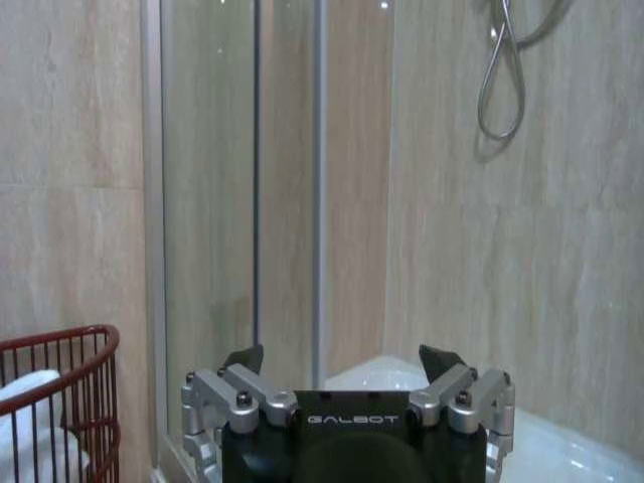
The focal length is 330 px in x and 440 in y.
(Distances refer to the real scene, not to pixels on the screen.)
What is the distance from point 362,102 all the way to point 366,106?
0.070ft

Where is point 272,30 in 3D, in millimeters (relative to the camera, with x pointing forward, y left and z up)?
(411, 68, 204)

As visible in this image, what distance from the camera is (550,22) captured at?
2.900ft

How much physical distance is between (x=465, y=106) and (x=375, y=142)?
0.300 meters

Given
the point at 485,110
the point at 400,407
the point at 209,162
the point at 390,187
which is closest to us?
the point at 400,407

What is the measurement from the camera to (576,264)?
0.847m

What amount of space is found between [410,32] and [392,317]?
768 millimetres

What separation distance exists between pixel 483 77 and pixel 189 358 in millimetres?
993

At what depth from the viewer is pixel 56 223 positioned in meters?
0.579

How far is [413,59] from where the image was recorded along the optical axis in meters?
1.152

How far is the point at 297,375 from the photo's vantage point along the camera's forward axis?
1.360 feet

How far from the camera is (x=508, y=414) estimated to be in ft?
0.532

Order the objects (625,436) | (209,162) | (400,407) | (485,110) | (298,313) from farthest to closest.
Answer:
1. (485,110)
2. (625,436)
3. (209,162)
4. (298,313)
5. (400,407)

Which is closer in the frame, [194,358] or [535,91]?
[194,358]

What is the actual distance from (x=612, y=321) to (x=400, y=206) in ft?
2.062

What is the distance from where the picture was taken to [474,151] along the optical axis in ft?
3.336

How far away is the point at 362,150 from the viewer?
1.120 meters

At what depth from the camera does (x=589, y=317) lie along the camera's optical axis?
0.830 metres

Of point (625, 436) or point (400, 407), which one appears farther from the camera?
point (625, 436)

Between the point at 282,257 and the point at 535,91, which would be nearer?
the point at 282,257

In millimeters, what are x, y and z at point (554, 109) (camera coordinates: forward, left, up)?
(879, -617, 278)

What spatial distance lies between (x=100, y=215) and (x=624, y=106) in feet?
3.873

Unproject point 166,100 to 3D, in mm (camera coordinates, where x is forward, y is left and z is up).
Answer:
(659, 322, 222)
